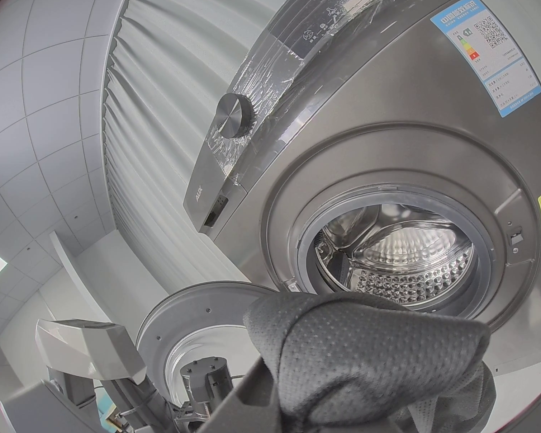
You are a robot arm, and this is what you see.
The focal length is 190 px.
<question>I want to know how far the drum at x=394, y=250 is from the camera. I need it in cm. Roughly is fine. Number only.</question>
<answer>50</answer>
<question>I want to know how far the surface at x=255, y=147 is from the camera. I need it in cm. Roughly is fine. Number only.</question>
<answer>25</answer>
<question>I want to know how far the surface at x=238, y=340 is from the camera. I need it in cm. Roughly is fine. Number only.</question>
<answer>33</answer>
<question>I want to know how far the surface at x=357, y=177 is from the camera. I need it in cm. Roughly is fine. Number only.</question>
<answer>21</answer>
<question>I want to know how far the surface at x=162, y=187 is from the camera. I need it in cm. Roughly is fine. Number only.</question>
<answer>152</answer>
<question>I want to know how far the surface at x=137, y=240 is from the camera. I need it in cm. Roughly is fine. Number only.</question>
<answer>303</answer>
